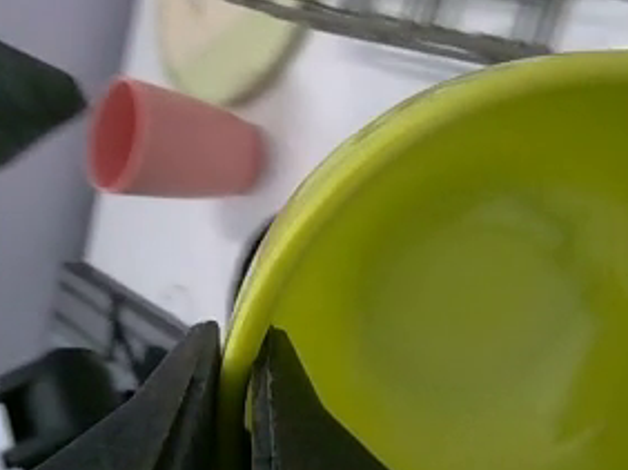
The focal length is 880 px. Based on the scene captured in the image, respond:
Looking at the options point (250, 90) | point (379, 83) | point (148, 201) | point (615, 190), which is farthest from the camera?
point (148, 201)

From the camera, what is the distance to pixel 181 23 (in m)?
0.708

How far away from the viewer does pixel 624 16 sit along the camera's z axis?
1.345ft

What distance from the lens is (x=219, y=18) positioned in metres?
0.668

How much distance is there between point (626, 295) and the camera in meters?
0.181

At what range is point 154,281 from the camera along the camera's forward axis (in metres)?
0.712

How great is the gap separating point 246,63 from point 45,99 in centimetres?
35.8

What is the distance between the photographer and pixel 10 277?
0.821m

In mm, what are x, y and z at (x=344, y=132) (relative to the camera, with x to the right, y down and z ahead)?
(18, -64, 552)

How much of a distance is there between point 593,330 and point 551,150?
43 millimetres

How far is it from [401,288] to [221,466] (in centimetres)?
8.7

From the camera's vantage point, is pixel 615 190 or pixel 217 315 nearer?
pixel 615 190

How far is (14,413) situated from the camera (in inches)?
20.69

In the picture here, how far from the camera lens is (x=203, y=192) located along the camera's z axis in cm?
60.4

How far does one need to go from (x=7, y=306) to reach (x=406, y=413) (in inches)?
28.10

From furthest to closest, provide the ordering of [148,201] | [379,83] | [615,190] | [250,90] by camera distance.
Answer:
[148,201] > [250,90] > [379,83] > [615,190]

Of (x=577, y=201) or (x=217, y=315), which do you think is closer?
(x=577, y=201)

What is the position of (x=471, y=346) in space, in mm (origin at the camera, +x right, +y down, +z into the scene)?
(33, 24, 187)

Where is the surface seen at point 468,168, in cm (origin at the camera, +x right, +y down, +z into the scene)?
(3.0, -1.3, 17.1)

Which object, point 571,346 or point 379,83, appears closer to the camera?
point 571,346

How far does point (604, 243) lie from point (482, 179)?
29 mm

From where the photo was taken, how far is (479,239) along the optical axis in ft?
0.595

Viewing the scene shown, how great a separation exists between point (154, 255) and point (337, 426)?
2.080ft
